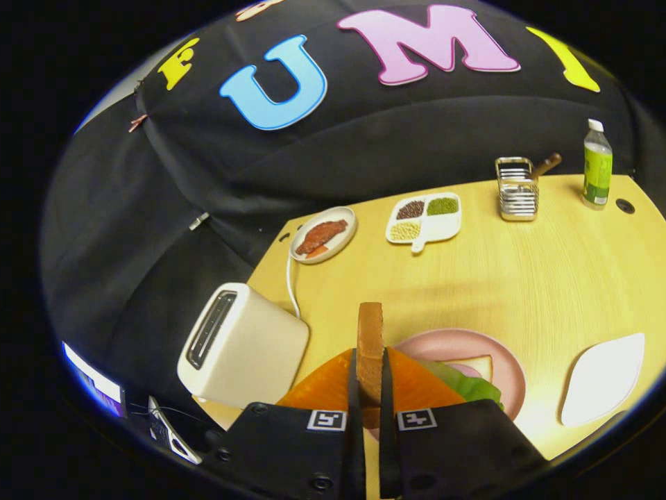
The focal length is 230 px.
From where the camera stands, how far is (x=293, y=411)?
0.065 meters

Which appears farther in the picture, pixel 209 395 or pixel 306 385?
pixel 209 395

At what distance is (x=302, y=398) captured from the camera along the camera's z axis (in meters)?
0.081

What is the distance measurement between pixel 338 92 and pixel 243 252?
849 mm

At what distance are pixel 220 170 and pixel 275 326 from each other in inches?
30.36

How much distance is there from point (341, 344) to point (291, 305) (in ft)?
0.579

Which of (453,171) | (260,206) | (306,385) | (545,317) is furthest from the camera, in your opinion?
(260,206)

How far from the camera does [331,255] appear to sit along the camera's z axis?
0.519m

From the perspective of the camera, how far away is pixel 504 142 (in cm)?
37.2

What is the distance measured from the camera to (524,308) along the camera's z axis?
0.700 feet

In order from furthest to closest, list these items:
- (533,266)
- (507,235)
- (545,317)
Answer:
(507,235), (533,266), (545,317)

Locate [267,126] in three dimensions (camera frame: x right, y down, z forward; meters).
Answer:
(-0.216, -0.423, 0.571)

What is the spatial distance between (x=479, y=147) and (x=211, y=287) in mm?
1098

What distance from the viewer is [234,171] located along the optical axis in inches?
30.06

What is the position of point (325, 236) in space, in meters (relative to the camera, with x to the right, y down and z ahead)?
(-0.019, -0.039, 0.575)

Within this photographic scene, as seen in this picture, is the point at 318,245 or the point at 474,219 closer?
the point at 474,219

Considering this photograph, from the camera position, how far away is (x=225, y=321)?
0.258 metres

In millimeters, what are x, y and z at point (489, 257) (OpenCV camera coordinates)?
(251, 11, 305)

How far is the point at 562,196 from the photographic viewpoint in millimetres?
273

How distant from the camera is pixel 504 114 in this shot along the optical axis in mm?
316

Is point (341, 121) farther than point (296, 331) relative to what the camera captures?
Yes

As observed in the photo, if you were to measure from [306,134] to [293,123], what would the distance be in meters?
0.057

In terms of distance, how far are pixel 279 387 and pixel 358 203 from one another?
614 millimetres
